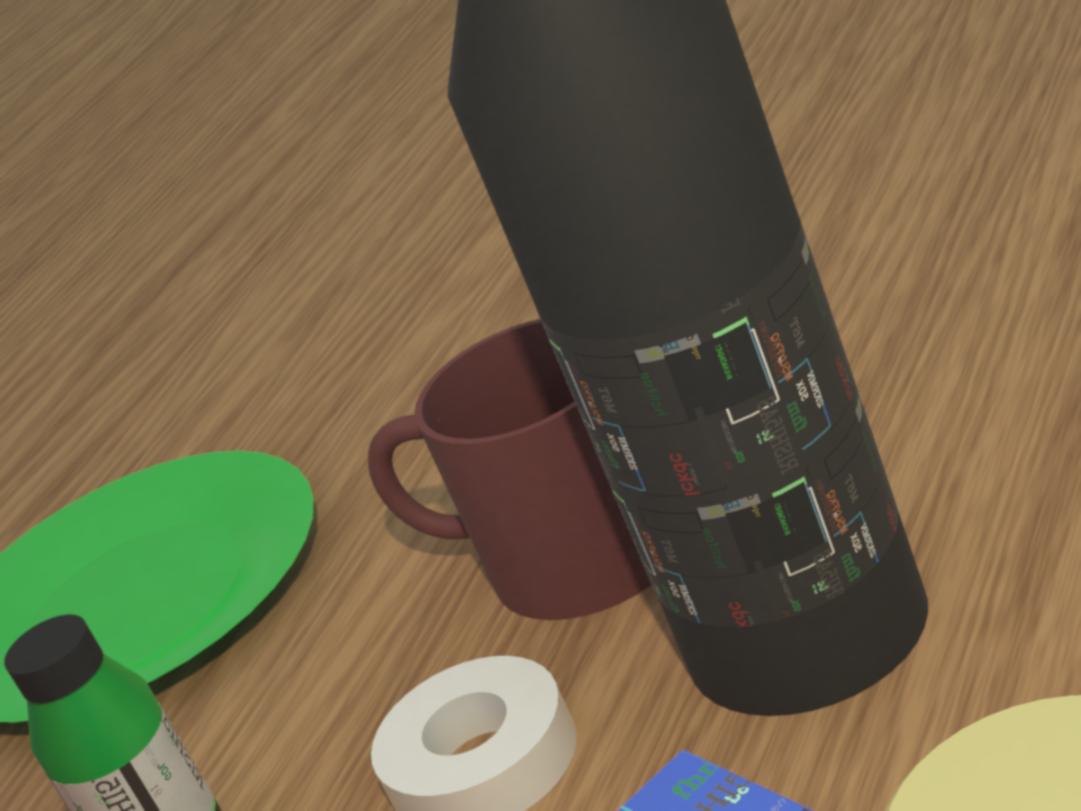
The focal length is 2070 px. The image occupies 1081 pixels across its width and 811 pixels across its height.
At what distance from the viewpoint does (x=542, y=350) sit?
0.817m

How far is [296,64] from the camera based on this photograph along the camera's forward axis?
1.463 meters

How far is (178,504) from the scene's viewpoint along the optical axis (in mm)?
958

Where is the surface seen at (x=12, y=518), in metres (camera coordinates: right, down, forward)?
(-0.262, 0.056, 1.027)

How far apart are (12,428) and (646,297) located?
59.7 cm

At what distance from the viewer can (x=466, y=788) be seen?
693 mm

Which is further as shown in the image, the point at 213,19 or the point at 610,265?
the point at 213,19

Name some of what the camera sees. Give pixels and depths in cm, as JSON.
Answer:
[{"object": "bottle", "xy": [100, 725], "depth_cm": 69.0}, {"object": "mug", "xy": [517, 478], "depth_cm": 75.4}]

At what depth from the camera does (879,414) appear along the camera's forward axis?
32.58 inches

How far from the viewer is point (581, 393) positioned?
654mm

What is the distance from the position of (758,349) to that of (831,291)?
0.997 ft

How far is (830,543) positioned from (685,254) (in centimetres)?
11.7

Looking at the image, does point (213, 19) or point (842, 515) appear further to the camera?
point (213, 19)

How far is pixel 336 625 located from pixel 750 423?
0.870 ft

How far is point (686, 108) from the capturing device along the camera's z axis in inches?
23.27

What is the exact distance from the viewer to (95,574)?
3.085 feet

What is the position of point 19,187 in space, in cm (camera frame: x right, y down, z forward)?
(-36.7, -15.3, 145.5)

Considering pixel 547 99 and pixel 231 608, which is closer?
pixel 547 99
